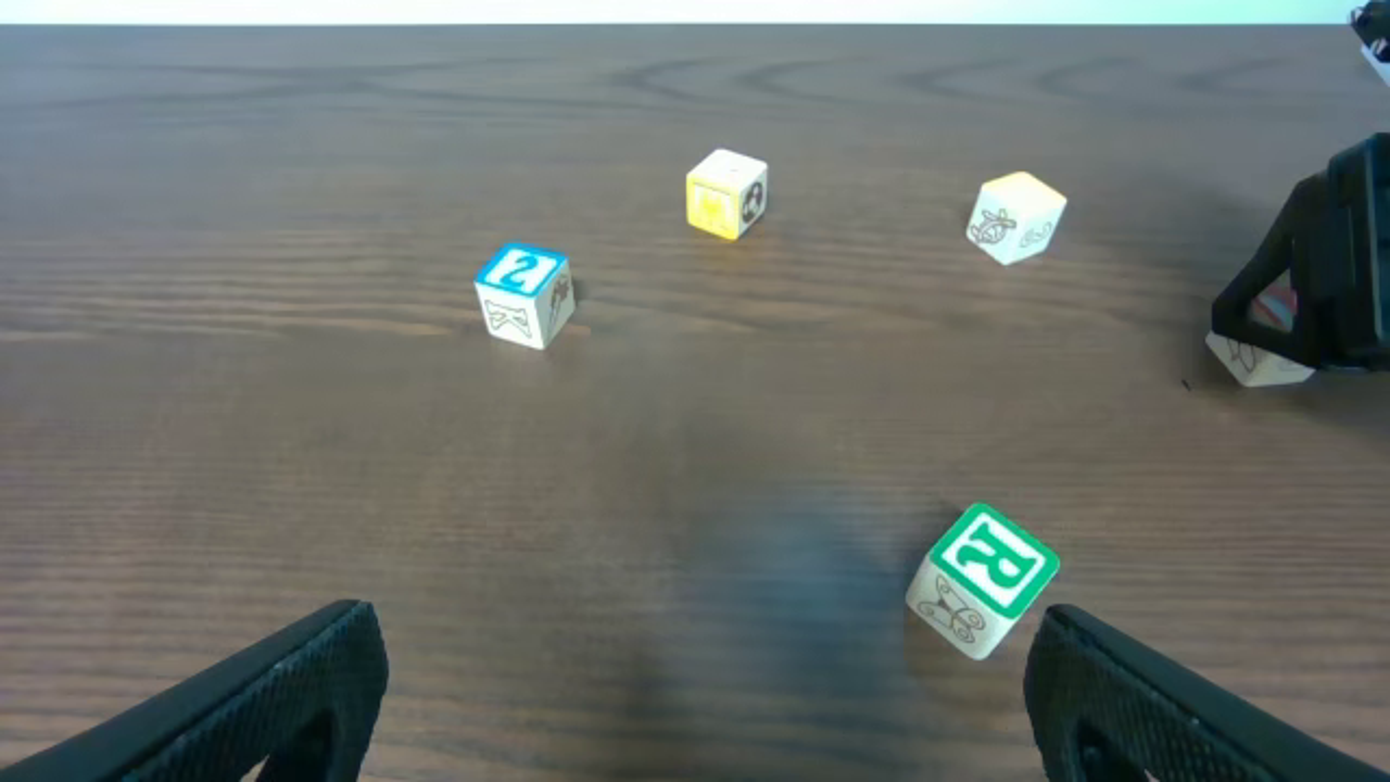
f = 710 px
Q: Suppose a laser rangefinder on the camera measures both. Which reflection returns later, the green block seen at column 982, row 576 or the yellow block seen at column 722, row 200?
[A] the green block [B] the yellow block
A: [B]
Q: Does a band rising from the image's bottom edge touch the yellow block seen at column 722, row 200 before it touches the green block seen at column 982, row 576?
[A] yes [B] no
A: [B]
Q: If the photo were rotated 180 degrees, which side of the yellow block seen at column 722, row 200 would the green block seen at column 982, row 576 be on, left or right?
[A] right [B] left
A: [B]
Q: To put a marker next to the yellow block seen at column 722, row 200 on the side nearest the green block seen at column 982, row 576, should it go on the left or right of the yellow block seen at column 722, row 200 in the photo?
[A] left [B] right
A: [B]
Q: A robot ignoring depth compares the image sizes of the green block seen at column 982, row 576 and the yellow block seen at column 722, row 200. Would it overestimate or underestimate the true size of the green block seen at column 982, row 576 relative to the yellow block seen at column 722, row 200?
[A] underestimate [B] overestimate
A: [B]
